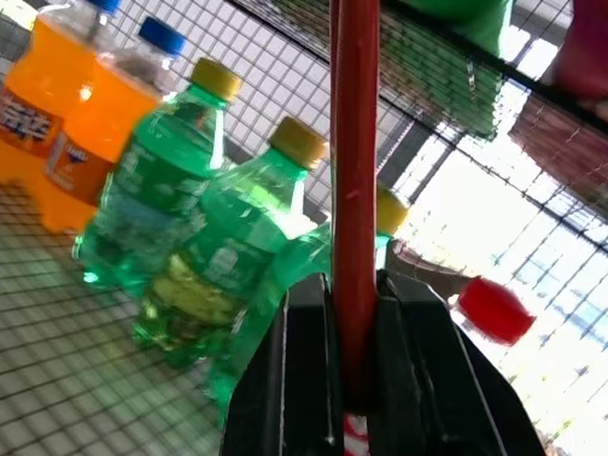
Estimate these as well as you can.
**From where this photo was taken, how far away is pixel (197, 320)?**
27.3 cm.

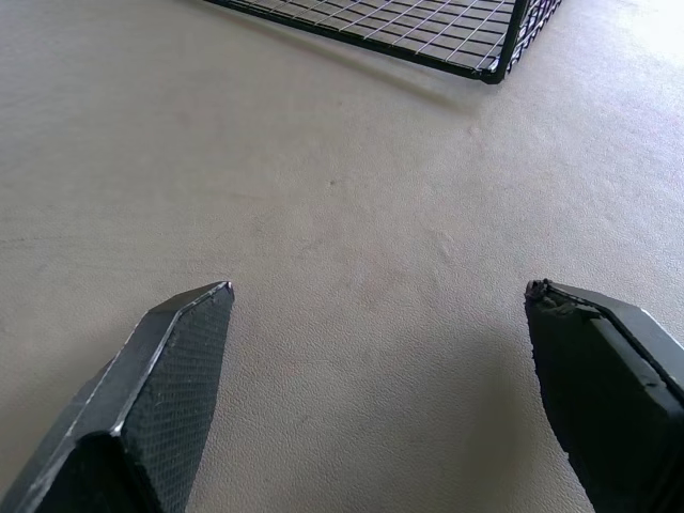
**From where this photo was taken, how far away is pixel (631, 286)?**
11.3 cm.

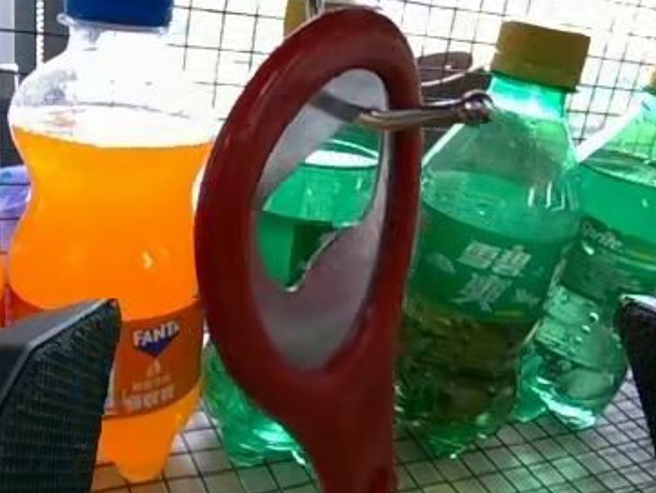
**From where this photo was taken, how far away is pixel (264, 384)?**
9.8 cm.

